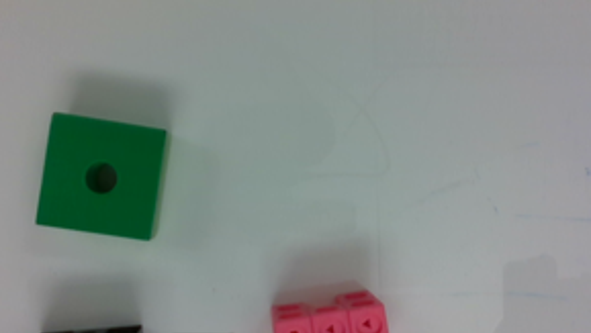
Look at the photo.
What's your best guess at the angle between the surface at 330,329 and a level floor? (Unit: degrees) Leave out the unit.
2
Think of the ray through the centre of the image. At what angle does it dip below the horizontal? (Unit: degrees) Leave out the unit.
85
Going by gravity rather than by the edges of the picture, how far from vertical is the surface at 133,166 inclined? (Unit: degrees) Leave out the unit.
89
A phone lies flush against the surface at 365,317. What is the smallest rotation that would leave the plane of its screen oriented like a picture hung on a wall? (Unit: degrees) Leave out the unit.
84
